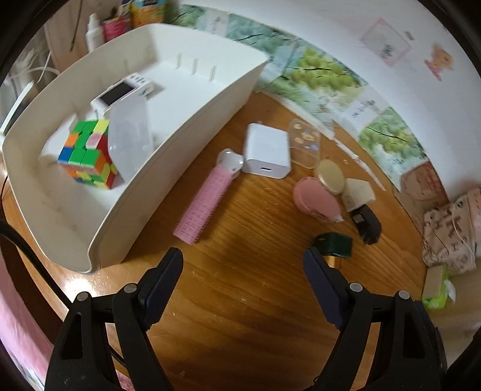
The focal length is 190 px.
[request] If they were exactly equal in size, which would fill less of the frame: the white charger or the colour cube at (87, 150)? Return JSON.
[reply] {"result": "the white charger"}
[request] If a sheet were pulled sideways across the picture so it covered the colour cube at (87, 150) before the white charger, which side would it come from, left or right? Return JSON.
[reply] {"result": "left"}
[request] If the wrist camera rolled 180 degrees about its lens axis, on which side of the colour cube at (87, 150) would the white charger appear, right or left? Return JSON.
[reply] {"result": "left"}
